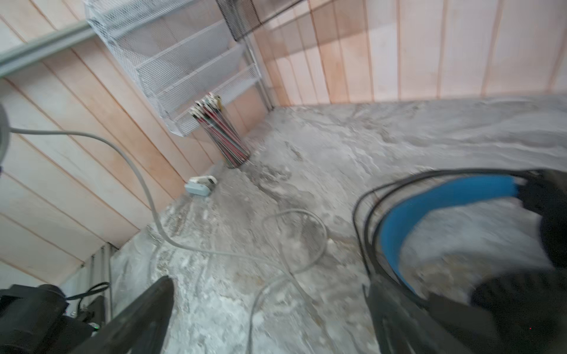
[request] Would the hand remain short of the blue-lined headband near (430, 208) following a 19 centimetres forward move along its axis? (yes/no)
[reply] No.
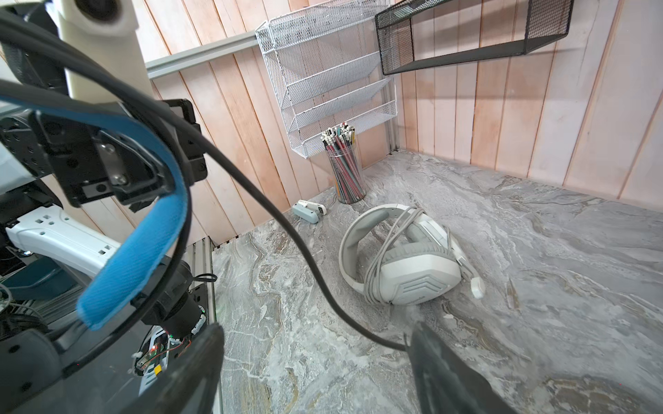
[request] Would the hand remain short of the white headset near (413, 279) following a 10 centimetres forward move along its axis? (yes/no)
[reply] Yes.
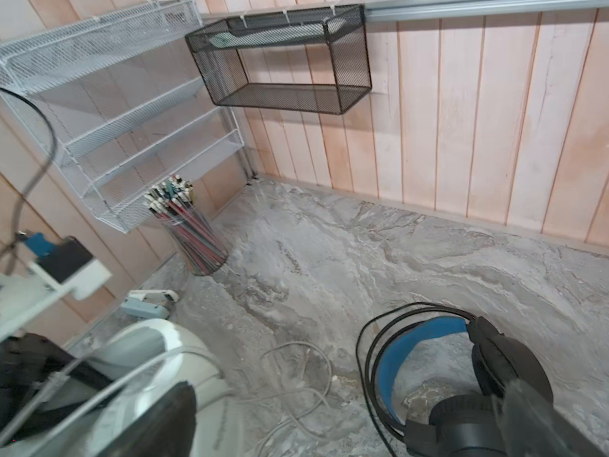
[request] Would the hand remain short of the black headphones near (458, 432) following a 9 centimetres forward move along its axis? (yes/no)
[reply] Yes.
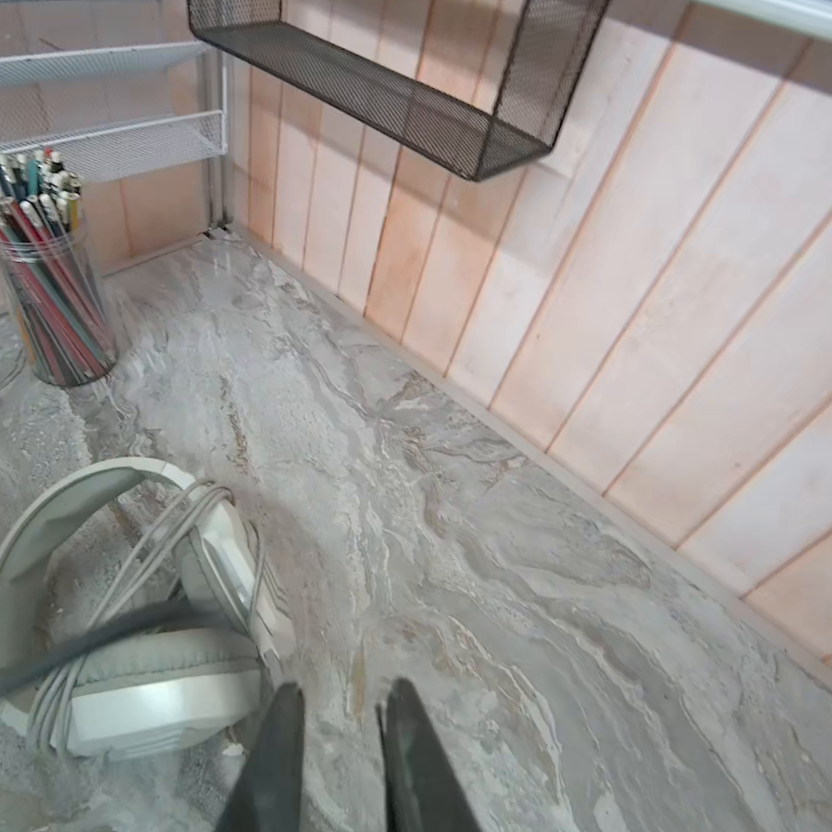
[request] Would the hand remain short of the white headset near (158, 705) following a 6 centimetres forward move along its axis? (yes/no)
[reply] Yes.
